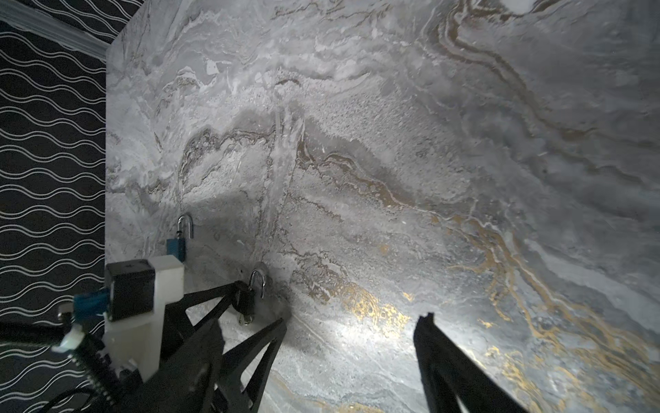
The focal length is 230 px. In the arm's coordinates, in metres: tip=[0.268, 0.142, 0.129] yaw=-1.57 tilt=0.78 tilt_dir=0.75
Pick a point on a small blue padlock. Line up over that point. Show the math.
Small blue padlock: pixel (177, 243)
Going straight down, the gripper lands at: (395, 273)
Offset right in the picture ≈ -0.334 m
Offset up in the picture ≈ 0.007 m
Picture right, in the arm's axes = (cos(yaw), sin(yaw)) = (cos(-1.57), sin(-1.57)) = (0.001, -1.000)
Picture up, in the arm's axes = (-sin(yaw), cos(yaw)) = (1.000, 0.001)
Move = offset right × picture right + offset up × picture up = -0.334 × (0.001, -1.000) + 0.007 × (1.000, 0.001) = (0.007, 0.334) m
Goal = tip + move = (0.268, 0.142) + (0.007, 0.334) = (0.275, 0.476) m
Length of the move = √(0.007² + 0.334²) = 0.334 m
Lined up already (within 0.02 m)? 0.334 ≥ 0.02, so no
